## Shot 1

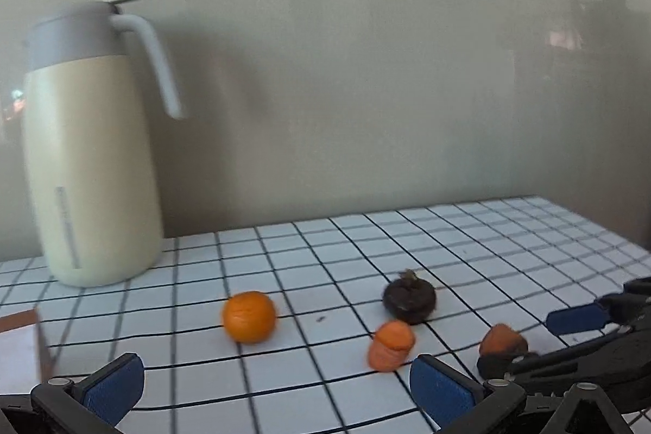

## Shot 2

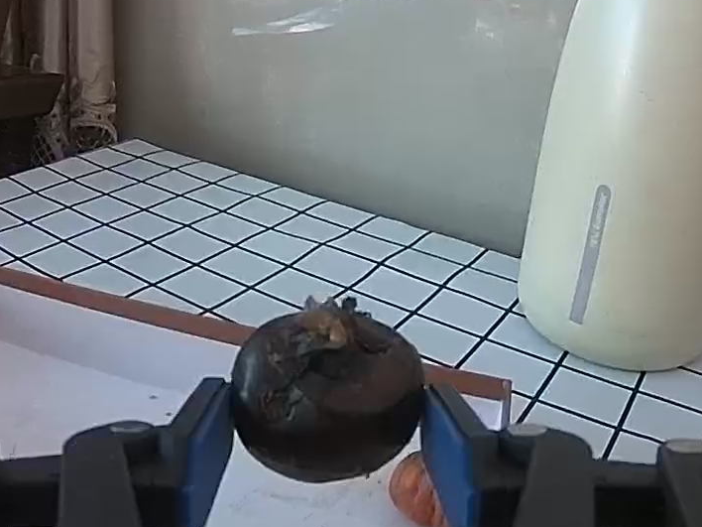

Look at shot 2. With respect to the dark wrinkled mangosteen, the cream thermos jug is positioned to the right in the frame.
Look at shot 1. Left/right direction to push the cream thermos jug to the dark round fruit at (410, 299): right.
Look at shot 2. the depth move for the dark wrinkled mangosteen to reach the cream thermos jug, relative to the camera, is farther
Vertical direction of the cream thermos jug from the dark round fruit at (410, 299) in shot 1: up
